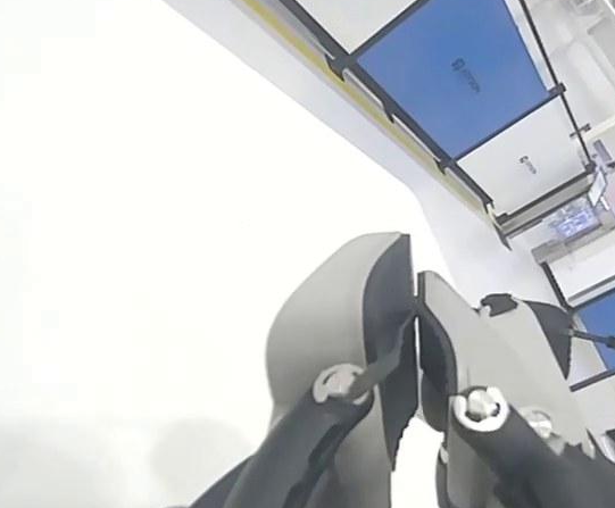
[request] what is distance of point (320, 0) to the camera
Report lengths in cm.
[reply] 219.0 cm
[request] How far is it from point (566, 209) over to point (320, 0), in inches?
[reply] 92.4 in
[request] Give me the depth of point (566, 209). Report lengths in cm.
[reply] 352.4 cm
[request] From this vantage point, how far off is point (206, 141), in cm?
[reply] 41.2 cm
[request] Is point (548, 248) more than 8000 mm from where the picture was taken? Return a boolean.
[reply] False
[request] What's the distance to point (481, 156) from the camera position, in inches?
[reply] 122.3 in
